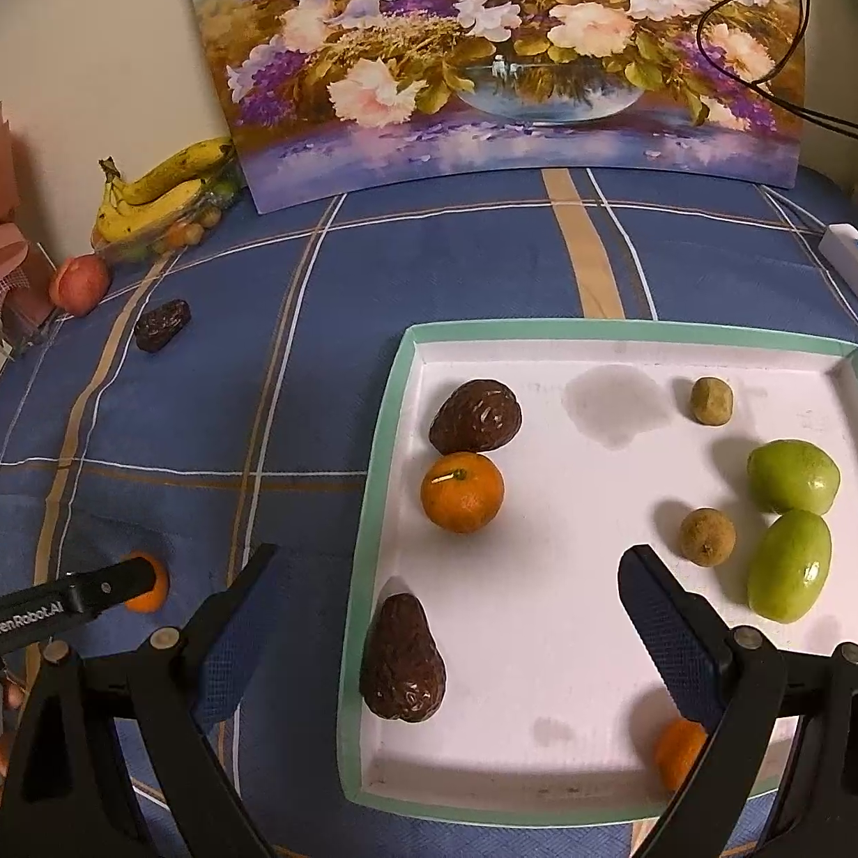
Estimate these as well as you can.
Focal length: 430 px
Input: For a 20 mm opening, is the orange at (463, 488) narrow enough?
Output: No.
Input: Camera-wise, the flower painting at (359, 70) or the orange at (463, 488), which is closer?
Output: The nearer one is the orange.
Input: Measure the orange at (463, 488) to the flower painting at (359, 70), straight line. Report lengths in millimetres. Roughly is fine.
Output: About 361 mm, straight-line.
